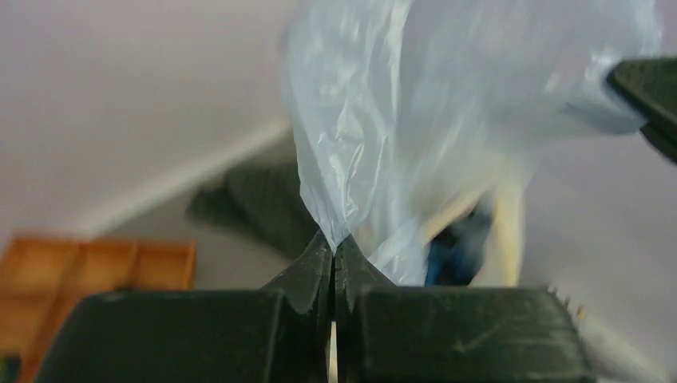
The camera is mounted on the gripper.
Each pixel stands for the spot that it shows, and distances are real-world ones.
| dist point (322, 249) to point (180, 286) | 47.9 centimetres. |
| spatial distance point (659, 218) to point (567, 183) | 14.3 centimetres. |
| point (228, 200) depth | 65.3 centimetres. |
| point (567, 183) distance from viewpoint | 64.1 centimetres. |
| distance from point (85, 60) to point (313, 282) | 53.6 centimetres. |
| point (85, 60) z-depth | 45.7 centimetres. |
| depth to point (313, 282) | 8.7 centimetres. |
